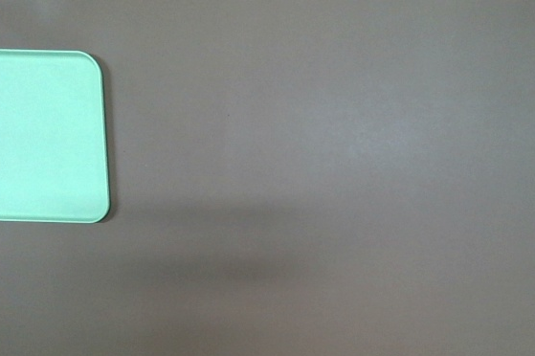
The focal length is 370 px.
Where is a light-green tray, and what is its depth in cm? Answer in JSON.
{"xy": [46, 141], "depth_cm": 59.1}
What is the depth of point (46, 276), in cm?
63.5
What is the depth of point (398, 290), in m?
0.619
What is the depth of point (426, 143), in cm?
57.5
